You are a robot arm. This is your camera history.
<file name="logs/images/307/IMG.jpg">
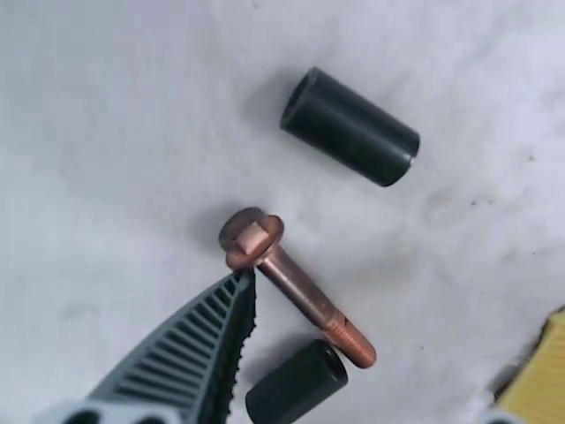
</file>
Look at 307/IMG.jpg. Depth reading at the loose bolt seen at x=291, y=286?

13.0 cm

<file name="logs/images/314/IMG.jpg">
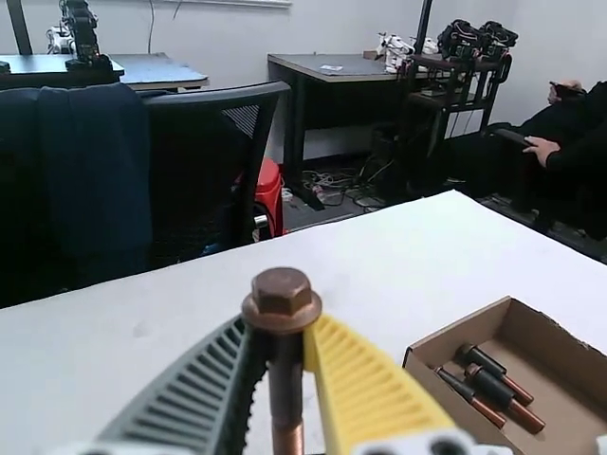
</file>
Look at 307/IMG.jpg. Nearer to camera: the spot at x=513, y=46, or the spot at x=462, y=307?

the spot at x=513, y=46

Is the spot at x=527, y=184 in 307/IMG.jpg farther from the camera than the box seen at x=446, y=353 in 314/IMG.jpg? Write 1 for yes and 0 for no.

0

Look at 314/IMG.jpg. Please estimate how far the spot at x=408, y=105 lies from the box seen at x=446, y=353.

215.9 cm

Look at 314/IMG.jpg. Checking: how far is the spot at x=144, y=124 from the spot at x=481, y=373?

55.9 cm

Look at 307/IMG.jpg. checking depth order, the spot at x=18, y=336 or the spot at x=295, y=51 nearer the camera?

the spot at x=295, y=51

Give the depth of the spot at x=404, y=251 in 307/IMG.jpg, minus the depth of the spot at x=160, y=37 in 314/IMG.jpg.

-229.5 cm

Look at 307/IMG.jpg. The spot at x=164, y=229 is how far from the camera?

13.2 cm

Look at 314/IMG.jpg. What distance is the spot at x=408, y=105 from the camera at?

242.8 cm

